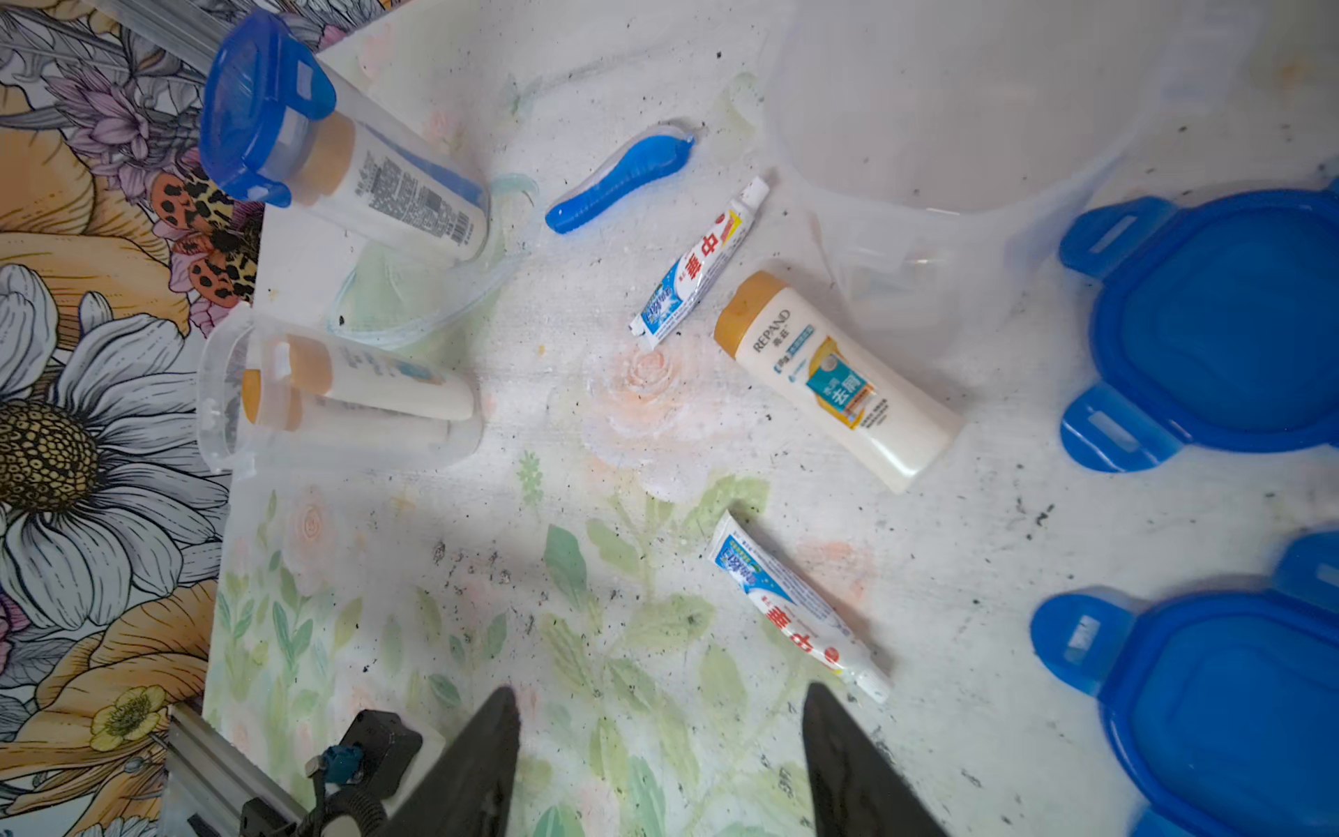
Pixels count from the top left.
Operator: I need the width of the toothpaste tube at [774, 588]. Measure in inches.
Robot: 0.9
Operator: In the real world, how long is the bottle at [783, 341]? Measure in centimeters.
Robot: 11.8
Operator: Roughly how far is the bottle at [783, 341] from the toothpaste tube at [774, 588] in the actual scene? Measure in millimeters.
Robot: 112
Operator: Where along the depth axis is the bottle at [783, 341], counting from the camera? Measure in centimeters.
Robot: 22.8
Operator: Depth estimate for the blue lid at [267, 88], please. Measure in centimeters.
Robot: 23.3
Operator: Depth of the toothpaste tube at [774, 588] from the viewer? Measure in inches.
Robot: 9.1
